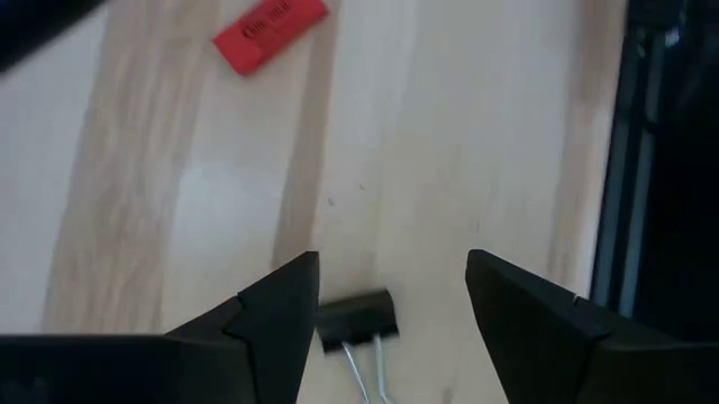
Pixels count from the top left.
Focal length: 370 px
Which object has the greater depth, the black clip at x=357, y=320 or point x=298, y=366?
The black clip at x=357, y=320 is farther.
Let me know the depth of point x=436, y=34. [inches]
About 6.4 inches.
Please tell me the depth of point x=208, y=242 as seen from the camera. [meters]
Depth: 0.151 meters.
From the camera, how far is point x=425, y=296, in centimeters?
15.7 centimeters or so.
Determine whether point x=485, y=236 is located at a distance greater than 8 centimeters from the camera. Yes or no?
Yes.
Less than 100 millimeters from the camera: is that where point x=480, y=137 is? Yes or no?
No.
